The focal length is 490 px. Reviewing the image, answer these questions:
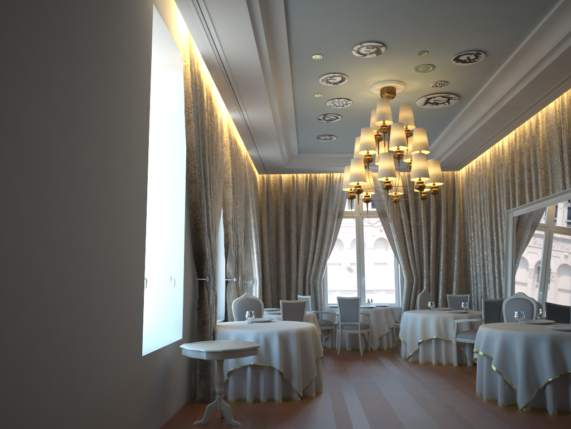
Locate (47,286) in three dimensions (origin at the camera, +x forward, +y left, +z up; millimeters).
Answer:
(2775, 1334, -402)

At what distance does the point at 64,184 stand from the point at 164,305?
301 cm

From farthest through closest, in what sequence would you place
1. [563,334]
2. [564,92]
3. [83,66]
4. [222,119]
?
[222,119] > [564,92] > [563,334] > [83,66]

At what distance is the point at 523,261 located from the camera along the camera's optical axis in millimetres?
8134

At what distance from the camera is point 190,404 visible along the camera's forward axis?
18.8 feet

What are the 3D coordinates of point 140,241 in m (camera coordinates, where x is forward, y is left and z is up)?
(4.31, 1.26, -0.24)

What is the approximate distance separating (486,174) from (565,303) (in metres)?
4.38

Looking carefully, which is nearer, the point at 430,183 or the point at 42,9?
the point at 42,9

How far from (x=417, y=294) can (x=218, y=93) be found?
6894mm

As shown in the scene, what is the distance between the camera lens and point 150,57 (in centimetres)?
466

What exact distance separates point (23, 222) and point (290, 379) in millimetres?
4166

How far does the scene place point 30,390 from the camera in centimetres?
259

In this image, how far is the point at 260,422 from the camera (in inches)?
196

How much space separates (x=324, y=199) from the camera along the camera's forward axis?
40.1 feet

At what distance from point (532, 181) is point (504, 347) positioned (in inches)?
148

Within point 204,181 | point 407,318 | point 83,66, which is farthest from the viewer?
point 407,318

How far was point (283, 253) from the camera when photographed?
1205 centimetres

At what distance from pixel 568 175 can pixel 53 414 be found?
7177mm

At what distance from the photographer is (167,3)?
5222mm

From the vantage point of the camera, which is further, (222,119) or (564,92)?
(222,119)

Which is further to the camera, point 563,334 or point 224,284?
point 224,284

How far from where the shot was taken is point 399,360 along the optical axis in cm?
884

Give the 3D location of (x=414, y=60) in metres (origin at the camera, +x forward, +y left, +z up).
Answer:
(6.61, -1.72, 2.06)
